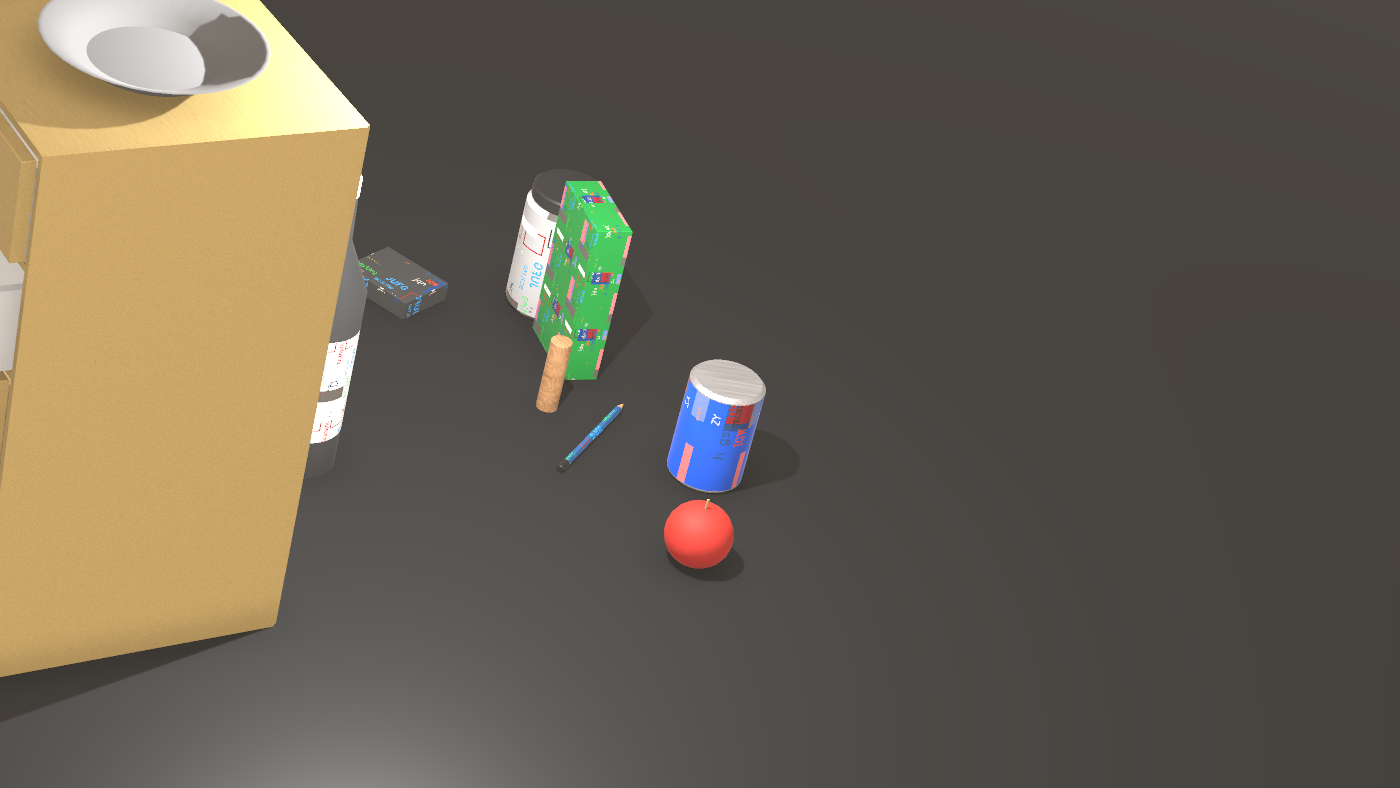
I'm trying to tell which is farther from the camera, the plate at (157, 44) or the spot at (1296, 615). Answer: spot at (1296, 615)
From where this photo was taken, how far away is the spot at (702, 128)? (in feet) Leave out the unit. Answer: 11.8
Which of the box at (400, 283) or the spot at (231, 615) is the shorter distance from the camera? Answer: spot at (231, 615)
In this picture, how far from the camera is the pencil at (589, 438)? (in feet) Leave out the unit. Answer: 9.8
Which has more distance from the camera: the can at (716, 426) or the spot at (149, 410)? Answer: can at (716, 426)
